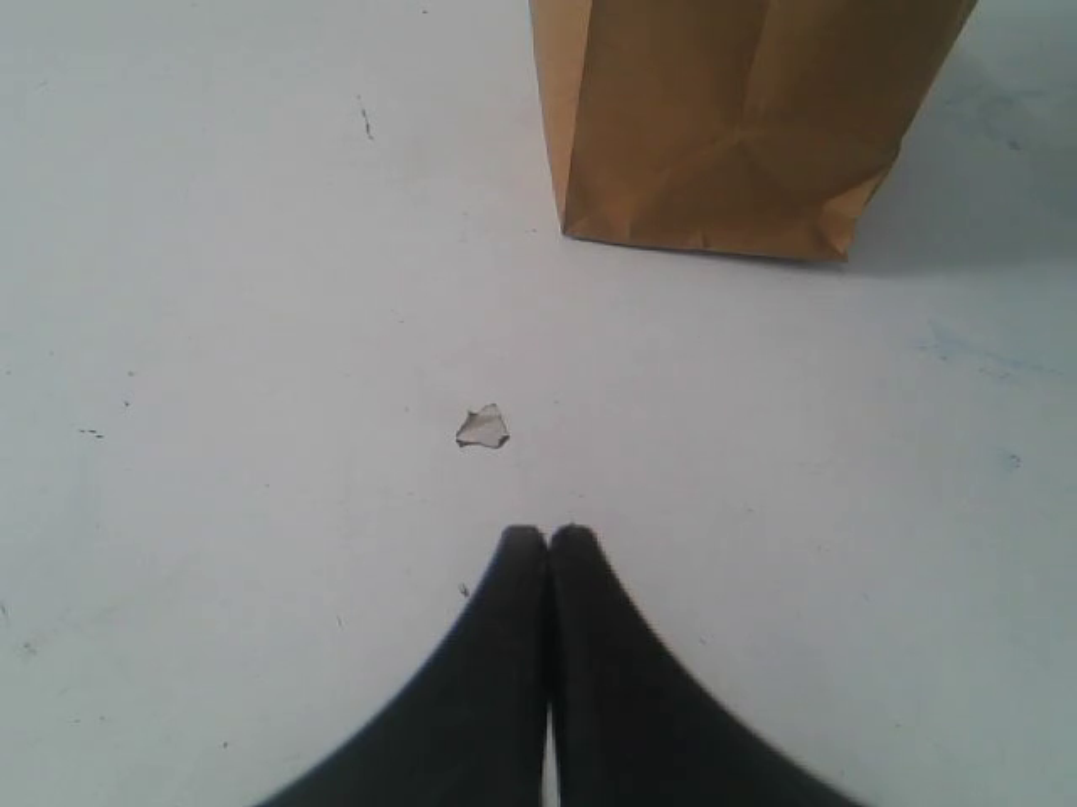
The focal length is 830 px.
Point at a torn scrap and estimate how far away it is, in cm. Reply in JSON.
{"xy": [483, 427], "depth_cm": 33.3}
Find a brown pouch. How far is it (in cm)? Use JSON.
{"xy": [716, 125], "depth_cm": 37.3}
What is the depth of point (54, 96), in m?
0.44
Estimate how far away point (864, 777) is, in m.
0.26
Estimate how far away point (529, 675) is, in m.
0.08
